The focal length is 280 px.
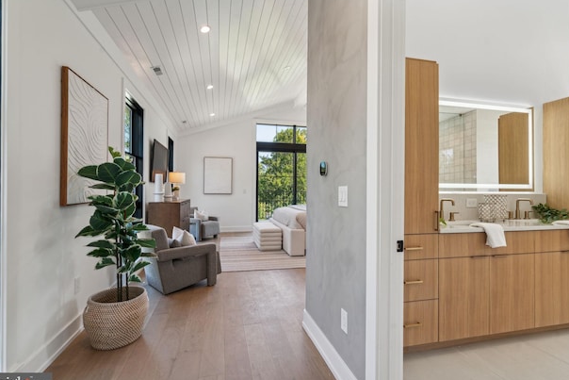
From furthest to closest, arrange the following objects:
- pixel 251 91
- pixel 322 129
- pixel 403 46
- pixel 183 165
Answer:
pixel 183 165 > pixel 251 91 > pixel 322 129 > pixel 403 46

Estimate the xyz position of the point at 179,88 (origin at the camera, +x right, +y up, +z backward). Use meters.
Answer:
(-1.66, 1.61, -4.41)

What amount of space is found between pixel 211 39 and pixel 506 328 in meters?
3.90

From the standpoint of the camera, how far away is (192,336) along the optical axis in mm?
2176

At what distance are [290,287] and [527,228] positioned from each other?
2.32m

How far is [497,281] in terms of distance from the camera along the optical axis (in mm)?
2019

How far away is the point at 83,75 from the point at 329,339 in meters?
2.79

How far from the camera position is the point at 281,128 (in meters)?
7.87

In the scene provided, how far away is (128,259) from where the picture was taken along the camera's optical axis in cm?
209

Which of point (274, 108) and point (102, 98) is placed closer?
point (102, 98)

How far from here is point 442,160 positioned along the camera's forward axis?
2.64m

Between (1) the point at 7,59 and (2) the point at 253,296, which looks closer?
(1) the point at 7,59

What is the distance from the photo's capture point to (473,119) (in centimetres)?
265

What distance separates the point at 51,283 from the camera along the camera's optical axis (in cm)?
189

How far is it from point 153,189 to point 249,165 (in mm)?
3194

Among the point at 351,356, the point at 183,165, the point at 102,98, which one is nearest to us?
the point at 351,356

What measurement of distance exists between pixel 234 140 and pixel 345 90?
624 cm

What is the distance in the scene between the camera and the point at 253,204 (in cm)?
770

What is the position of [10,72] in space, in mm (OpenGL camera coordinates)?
(-1452, 625, -1496)

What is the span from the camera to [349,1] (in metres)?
1.59

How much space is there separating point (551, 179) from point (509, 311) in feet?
4.94

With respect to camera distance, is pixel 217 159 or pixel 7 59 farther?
pixel 217 159

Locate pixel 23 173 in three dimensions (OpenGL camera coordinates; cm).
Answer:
(-148, 9, -159)
